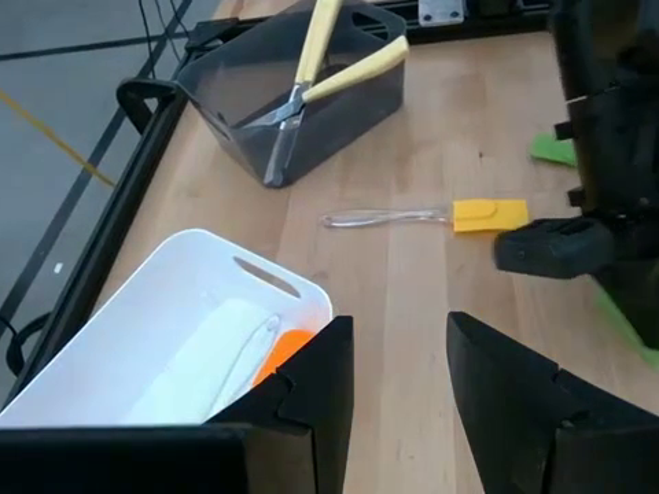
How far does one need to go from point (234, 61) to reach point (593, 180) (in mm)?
367

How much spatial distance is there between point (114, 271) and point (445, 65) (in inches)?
15.99

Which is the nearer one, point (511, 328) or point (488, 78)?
point (511, 328)

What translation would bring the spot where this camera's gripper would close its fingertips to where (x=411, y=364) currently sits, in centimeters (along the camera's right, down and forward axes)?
(4.0, 6.1, 19.4)

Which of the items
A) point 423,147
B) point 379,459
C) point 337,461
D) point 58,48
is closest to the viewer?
point 337,461

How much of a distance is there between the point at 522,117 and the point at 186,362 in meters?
0.372

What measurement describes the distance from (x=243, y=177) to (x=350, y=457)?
28.5 centimetres

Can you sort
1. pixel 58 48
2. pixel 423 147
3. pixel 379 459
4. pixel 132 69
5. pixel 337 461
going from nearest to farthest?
pixel 337 461, pixel 379 459, pixel 423 147, pixel 132 69, pixel 58 48

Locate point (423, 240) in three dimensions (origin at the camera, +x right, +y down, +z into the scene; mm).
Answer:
(77, -5, 361)

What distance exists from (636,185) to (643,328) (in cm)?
9.9

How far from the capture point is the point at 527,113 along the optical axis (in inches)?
16.64

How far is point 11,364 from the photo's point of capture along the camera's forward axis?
3.846 feet

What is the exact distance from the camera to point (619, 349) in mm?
277

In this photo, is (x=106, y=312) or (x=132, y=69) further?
(x=132, y=69)

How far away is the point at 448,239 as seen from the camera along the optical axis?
0.356 meters

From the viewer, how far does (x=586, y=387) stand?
6.5cm

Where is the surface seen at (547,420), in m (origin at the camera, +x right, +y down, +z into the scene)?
(0.030, 0.024, 0.058)

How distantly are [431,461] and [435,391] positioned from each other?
0.141 feet

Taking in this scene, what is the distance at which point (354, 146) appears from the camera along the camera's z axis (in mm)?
447

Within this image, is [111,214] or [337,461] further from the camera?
[111,214]

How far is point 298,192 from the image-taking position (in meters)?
0.423

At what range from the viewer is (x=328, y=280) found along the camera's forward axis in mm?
358

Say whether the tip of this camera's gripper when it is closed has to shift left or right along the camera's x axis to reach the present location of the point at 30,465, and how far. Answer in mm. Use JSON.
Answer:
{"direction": "left", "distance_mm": 41}

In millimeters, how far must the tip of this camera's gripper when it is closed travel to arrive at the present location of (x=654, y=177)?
186

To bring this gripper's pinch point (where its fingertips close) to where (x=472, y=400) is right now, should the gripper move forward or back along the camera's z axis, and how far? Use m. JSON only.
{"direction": "back", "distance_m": 0.023}

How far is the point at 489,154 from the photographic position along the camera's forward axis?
0.401m

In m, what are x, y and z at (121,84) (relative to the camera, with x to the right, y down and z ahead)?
(-0.249, -0.196, 0.548)
